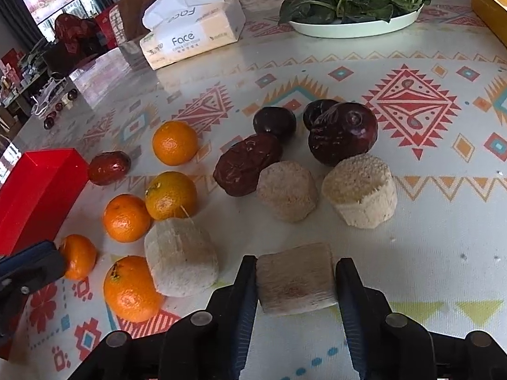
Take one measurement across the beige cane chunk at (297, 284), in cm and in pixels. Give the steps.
True span ≈ 2.6 cm
Endpoints: (290, 248), (303, 313)
Span in pixels = √((303 − 290)² + (313 − 248)²) = 66 px
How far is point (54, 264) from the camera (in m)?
0.132
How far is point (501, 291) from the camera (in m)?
0.102
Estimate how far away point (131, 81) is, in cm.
38.3
